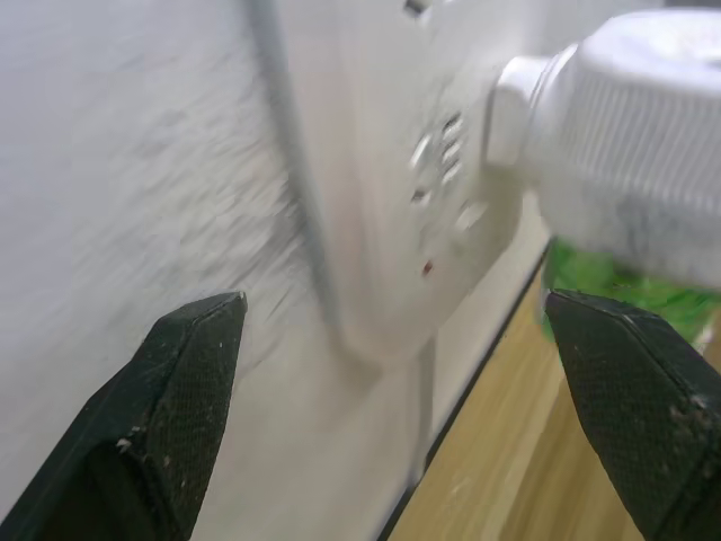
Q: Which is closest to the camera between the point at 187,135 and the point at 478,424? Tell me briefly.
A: Closer: the point at 187,135
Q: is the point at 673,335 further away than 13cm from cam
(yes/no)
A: No
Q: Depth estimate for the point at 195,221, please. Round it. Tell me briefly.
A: Somewhere near 9cm.
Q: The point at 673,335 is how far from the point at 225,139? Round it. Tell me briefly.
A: 9cm or so.
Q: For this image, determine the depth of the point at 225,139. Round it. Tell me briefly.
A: 9cm, roughly.
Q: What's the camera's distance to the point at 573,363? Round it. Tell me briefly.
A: Depth: 9cm.
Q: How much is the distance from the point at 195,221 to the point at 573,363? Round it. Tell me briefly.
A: Just about 8cm.
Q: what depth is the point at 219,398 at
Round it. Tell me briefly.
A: Estimated at 8cm.
